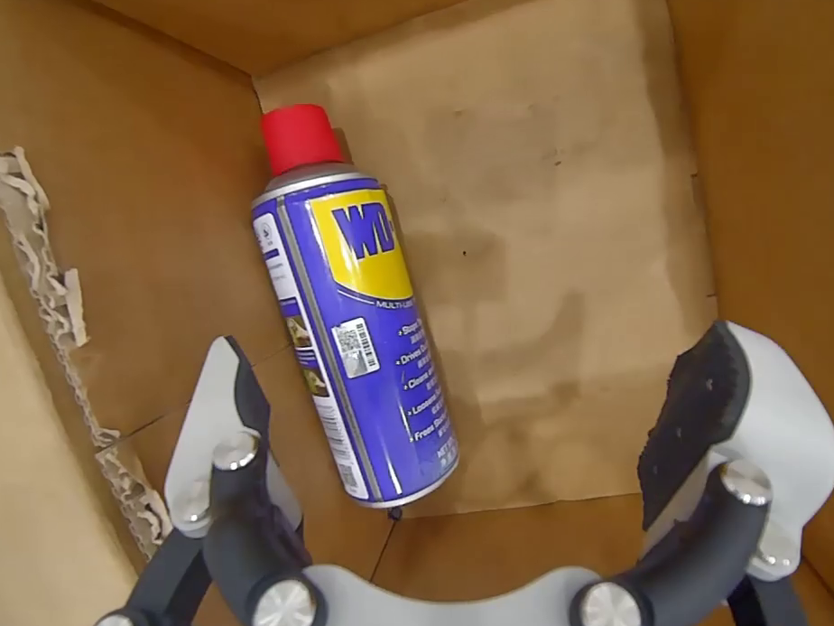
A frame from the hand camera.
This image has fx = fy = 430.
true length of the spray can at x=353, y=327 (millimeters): 197
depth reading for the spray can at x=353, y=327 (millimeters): 192
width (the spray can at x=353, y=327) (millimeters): 60
